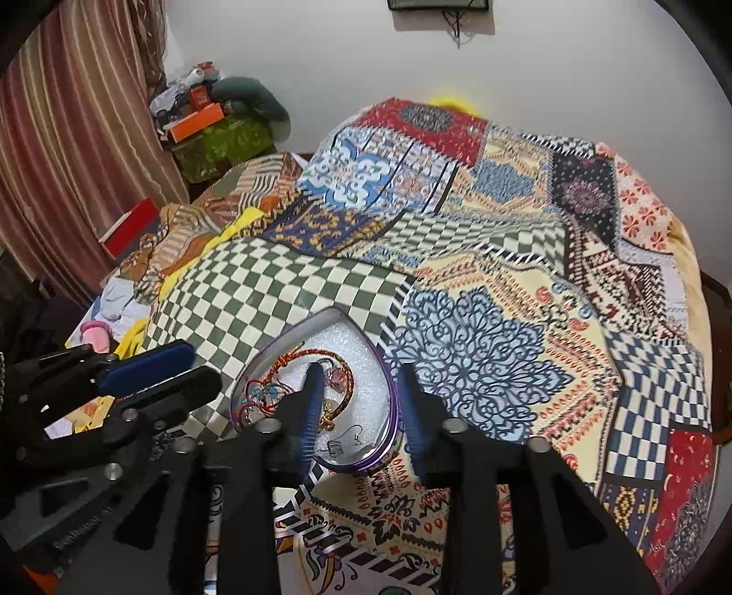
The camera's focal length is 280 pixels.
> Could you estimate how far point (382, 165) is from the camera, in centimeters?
About 40.4 centimeters.
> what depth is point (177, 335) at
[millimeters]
The camera is 212 millimeters from point (177, 335).
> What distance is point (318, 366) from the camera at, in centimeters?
That's 11.7 centimeters.
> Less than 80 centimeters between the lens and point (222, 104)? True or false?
False
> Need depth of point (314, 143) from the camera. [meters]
Depth: 1.425 meters.
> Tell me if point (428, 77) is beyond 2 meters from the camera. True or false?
False
